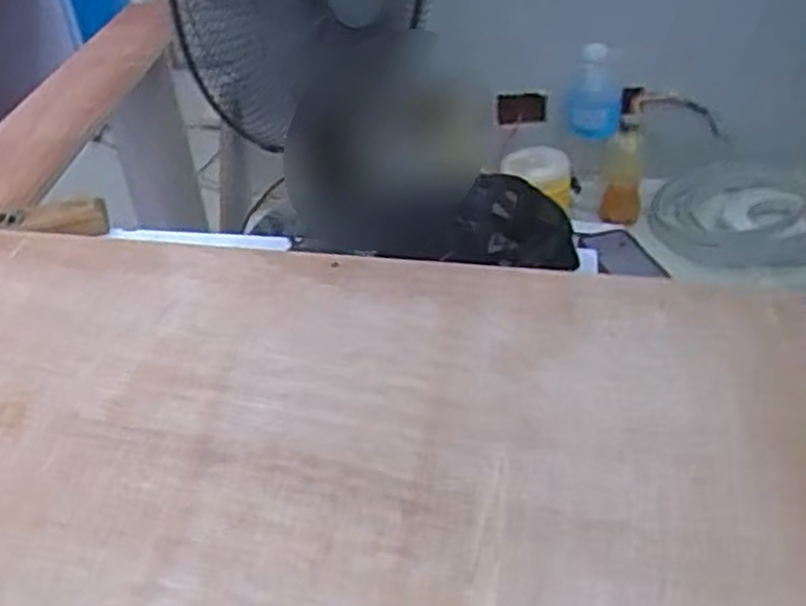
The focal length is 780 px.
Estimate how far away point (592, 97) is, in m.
1.100
